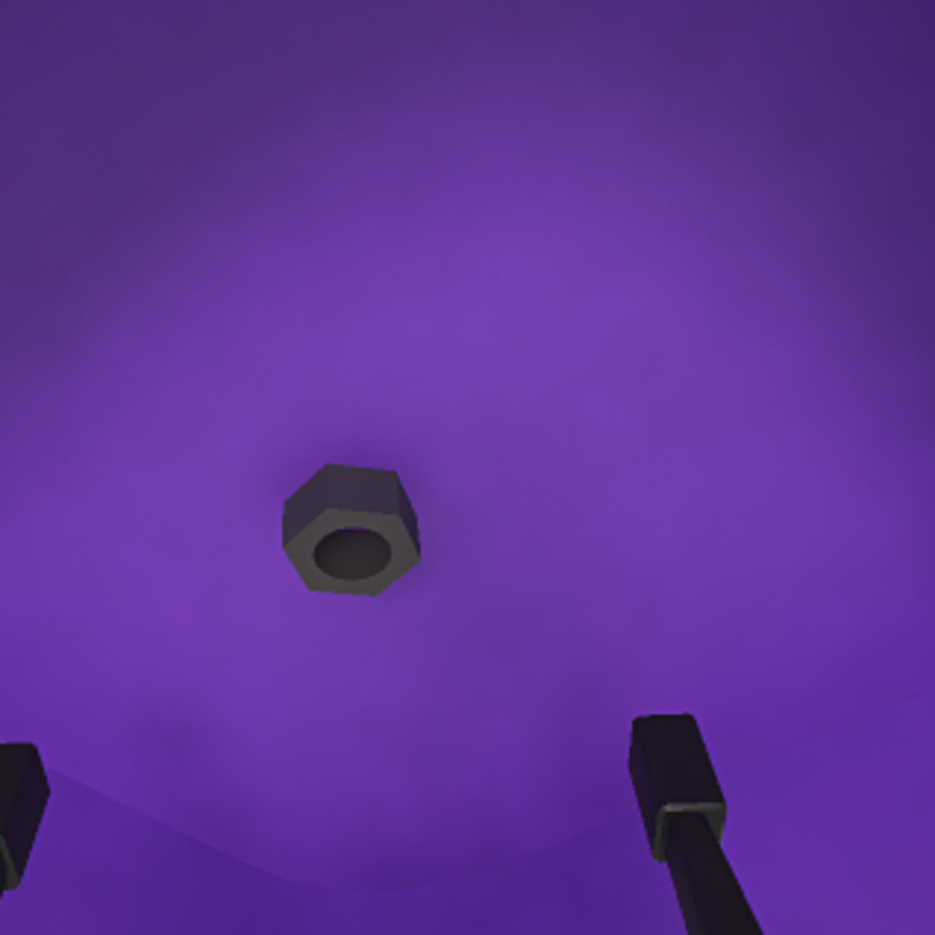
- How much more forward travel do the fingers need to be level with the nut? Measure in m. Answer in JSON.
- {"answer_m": 0.046}
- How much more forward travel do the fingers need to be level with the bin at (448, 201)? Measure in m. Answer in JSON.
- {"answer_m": 0.038}
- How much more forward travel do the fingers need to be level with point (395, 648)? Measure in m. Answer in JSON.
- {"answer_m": 0.056}
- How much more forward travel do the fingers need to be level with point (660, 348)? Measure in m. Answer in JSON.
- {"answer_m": 0.044}
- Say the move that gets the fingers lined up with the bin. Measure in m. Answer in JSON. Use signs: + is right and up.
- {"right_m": 0.015, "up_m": 0.059}
